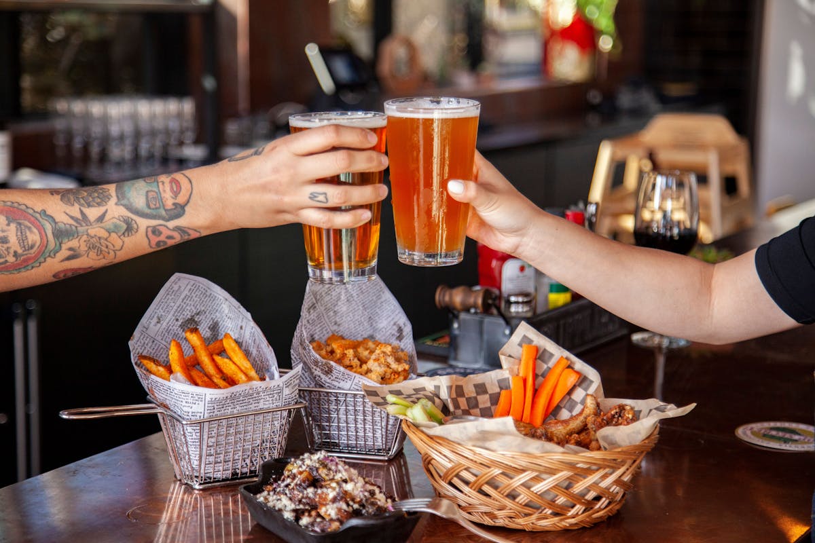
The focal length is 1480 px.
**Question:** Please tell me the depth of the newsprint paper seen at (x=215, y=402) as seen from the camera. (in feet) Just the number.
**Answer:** 4.2

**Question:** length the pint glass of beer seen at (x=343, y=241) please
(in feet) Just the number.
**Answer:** 0.5

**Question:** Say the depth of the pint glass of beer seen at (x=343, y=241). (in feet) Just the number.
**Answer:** 4.2

